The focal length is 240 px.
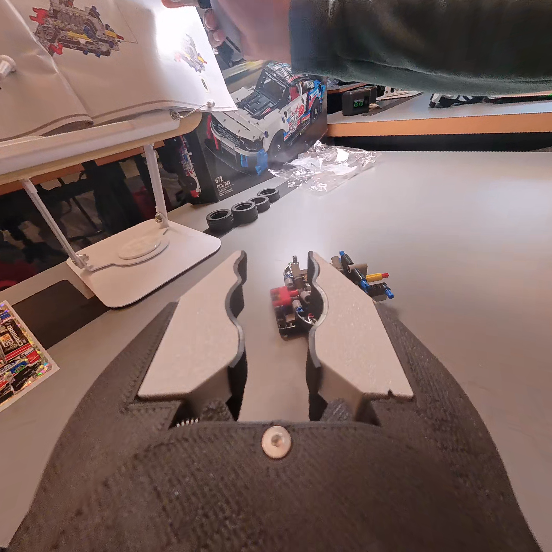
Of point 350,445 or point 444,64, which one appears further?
point 444,64

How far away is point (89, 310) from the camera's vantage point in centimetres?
28.7

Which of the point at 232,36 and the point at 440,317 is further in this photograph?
the point at 232,36

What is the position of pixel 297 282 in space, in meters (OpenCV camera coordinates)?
(0.020, 0.005, 0.223)

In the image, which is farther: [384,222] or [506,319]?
[384,222]

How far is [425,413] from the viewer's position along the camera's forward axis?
0.06m

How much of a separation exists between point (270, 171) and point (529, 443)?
56.2 centimetres

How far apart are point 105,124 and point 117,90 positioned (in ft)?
0.13

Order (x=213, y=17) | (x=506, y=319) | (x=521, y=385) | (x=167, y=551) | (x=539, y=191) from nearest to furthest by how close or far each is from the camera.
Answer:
(x=167, y=551), (x=521, y=385), (x=506, y=319), (x=213, y=17), (x=539, y=191)

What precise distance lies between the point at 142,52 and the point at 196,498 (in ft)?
1.33

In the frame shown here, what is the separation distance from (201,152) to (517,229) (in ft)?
1.61

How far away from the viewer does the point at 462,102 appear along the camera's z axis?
0.63m

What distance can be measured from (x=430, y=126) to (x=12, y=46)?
0.68 metres

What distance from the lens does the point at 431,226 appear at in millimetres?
319

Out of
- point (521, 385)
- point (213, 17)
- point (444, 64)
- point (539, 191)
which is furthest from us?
point (539, 191)

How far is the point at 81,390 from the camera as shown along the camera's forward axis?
8.02 inches

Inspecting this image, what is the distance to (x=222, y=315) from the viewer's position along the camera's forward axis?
0.09 metres

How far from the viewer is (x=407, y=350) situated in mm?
75

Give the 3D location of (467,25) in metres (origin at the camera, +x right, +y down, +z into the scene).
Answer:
(0.157, -0.205, 0.196)

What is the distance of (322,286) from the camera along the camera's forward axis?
4.07 inches

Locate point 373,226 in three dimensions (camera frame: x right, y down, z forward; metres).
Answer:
(0.139, -0.071, 0.341)

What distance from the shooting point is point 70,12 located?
0.24 m

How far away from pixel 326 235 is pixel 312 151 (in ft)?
1.28
